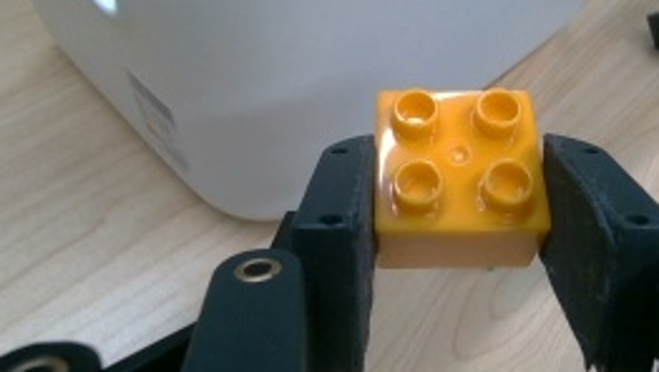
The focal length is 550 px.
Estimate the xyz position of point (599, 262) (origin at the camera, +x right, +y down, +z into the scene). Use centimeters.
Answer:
(3.7, 1.1, 7.1)

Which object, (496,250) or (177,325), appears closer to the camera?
(496,250)

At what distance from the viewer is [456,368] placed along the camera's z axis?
0.193 metres

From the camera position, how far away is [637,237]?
66 millimetres

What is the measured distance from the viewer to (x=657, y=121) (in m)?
0.268

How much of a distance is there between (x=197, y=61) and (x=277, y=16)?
26 millimetres

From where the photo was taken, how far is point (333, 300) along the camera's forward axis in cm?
7.6

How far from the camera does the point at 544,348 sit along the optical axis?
19.8 centimetres

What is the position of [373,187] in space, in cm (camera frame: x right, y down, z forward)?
(0.8, 0.0, 9.9)

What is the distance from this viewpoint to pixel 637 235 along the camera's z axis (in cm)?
6.6

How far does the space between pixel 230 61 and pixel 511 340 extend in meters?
0.142

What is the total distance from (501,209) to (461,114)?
0.092 feet

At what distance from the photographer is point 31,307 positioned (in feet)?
0.654

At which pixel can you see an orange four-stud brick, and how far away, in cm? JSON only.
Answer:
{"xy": [456, 179], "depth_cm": 9.8}

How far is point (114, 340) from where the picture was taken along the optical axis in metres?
0.194

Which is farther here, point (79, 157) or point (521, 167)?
point (79, 157)

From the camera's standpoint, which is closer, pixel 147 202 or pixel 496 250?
pixel 496 250

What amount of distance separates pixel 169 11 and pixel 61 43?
5.63 inches
